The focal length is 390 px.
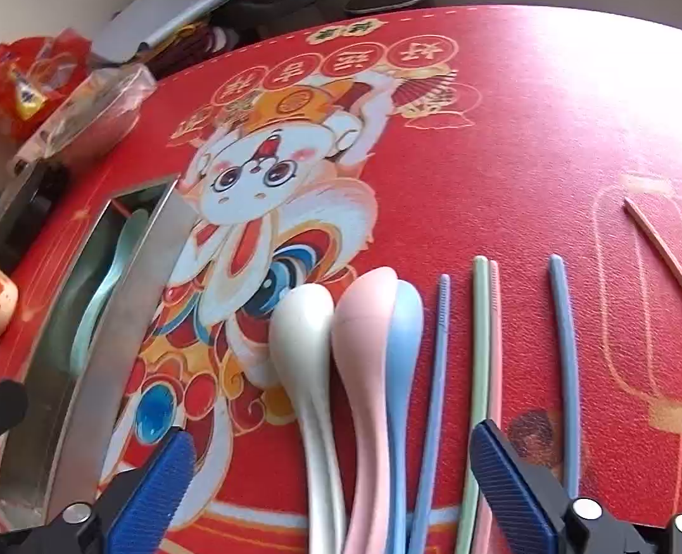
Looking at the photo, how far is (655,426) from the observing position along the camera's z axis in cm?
11.9

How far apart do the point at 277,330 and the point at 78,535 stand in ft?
0.463

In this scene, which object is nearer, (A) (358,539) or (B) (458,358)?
(A) (358,539)

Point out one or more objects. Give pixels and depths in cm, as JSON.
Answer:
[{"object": "blue spoon", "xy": [405, 366], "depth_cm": 16.0}, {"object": "pink spoon", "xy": [367, 392], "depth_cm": 15.5}, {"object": "white spoon", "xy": [307, 379], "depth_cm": 17.2}, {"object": "tray", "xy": [126, 341], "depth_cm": 22.7}]

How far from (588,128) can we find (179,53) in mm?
786

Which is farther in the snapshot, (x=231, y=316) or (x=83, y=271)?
(x=83, y=271)

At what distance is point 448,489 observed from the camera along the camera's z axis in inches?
5.45

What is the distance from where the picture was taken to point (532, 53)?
0.287 metres

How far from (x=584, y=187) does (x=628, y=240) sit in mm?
43

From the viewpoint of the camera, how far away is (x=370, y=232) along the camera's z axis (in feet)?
0.742

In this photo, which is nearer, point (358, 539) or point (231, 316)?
point (358, 539)

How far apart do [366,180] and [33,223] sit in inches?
19.56

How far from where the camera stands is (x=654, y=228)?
0.162 meters

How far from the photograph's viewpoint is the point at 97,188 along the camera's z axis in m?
0.423

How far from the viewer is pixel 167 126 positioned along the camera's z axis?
0.437 metres

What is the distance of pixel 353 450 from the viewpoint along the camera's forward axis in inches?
6.31

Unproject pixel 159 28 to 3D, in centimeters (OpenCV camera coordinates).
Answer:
(-36.9, -54.3, 64.4)

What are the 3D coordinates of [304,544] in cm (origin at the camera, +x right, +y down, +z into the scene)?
(-1.5, 11.7, 14.2)
